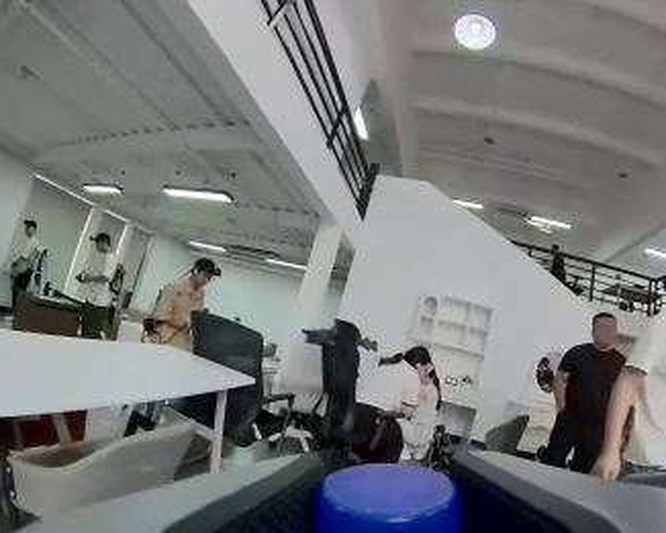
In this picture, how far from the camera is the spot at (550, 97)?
467.7 cm
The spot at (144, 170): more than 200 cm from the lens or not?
yes
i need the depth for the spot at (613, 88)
379.8 cm
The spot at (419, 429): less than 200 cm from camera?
no
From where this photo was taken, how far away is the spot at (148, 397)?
79.7 cm
